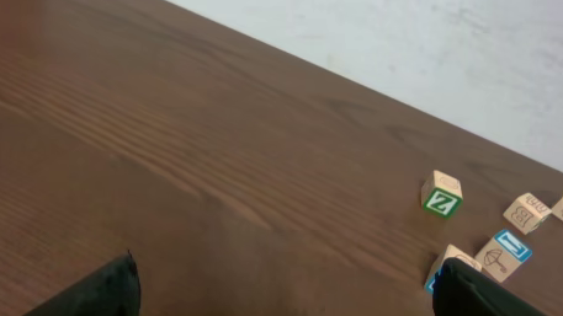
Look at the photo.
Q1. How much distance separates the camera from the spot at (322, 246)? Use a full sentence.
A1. The camera is separated from the spot at (322, 246) by 32.6 centimetres.

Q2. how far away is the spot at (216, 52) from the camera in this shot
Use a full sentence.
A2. The range from the camera to the spot at (216, 52) is 53.3 centimetres.

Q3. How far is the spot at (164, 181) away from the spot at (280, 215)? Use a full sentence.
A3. Going straight from the spot at (164, 181) to the spot at (280, 215) covers 9.9 centimetres.

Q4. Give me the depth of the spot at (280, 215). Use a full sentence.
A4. The distance between the lens and the spot at (280, 215) is 33.7 centimetres.

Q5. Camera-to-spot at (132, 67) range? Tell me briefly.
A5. The depth of the spot at (132, 67) is 44.2 centimetres.

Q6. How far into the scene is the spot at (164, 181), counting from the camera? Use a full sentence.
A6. The estimated depth of the spot at (164, 181) from the camera is 32.6 centimetres.

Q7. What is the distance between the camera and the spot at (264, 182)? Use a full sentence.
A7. The range from the camera to the spot at (264, 182) is 36.4 centimetres.

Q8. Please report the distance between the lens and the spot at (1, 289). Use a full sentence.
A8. Looking through the camera, the spot at (1, 289) is about 22.5 centimetres away.

